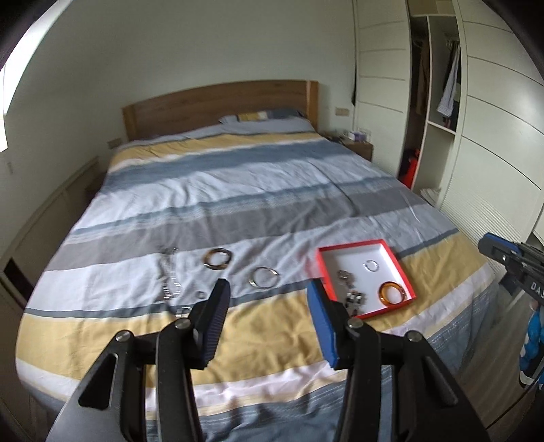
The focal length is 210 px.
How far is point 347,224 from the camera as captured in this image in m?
0.636

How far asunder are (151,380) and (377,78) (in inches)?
94.98

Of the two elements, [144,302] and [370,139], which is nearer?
[144,302]

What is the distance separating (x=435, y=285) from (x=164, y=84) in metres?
2.238

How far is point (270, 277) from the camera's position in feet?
1.649

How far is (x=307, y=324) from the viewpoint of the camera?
0.398 metres

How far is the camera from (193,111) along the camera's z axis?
1567mm

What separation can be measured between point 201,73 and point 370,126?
170.9 centimetres

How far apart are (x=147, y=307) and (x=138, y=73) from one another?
6.551 feet

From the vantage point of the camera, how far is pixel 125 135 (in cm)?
153.5

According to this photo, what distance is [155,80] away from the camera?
51.76 inches

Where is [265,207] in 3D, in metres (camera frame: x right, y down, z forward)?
(-0.013, -0.076, 0.742)

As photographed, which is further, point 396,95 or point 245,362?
point 396,95

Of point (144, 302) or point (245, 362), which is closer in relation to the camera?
point (245, 362)

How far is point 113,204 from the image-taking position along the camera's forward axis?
0.827m

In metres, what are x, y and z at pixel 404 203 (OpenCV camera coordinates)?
(0.557, -0.105, 0.729)

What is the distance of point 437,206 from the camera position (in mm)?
1195

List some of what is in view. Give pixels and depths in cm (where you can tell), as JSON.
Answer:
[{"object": "silver bangle", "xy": [264, 278]}, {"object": "white wardrobe", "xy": [493, 143]}, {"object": "silver chain", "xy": [172, 289]}, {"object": "tortoiseshell bangle", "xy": [218, 258]}, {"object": "nightstand", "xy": [359, 146], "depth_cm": 180.2}, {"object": "red-rimmed white tray", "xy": [354, 245], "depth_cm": 54.0}]
